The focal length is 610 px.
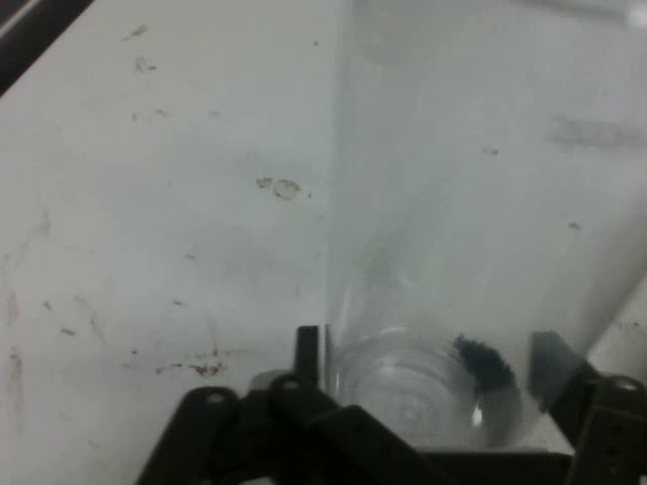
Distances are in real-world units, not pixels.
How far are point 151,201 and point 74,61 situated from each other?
0.408ft

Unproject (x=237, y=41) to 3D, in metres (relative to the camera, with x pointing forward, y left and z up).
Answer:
(0.361, 0.051, 0.118)

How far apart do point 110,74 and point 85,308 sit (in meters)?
0.158

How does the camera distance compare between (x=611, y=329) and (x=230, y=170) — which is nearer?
(x=611, y=329)

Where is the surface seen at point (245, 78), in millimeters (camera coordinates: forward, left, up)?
(336, 43, 90)

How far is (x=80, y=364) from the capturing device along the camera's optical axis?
0.700 ft

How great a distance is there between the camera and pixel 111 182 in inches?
10.86

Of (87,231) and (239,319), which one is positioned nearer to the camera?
(239,319)

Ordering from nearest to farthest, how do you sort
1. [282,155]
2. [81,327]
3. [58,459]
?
[58,459]
[81,327]
[282,155]

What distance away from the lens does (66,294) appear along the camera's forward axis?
233 mm

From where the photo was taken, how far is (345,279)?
0.252 metres

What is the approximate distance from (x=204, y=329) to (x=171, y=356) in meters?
0.015

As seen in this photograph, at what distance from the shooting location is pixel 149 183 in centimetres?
27.7

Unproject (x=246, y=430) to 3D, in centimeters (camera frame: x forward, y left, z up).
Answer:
(12.4, 1.6, -3.8)

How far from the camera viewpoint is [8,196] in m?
0.267

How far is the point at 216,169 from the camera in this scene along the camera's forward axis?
0.935 ft

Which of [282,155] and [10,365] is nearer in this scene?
[10,365]

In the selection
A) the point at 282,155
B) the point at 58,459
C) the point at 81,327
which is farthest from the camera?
the point at 282,155

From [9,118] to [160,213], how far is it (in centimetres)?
10.5

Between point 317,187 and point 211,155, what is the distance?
0.055m

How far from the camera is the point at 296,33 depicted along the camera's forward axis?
1.215ft

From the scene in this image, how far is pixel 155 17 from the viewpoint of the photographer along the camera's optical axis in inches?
14.78
